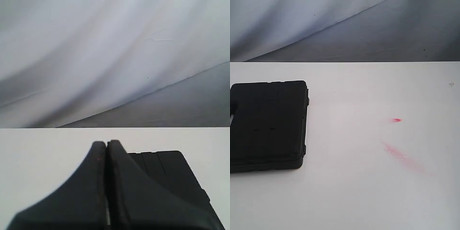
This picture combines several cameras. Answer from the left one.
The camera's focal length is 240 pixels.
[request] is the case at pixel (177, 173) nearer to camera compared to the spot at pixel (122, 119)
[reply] yep
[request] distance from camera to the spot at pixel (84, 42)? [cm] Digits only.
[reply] 84.8
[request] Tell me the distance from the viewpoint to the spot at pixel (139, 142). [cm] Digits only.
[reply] 70.2
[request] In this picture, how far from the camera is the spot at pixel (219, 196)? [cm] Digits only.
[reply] 54.3
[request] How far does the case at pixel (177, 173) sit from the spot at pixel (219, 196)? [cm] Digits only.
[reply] 11.4
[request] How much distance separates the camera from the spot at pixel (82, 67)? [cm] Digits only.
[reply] 89.3
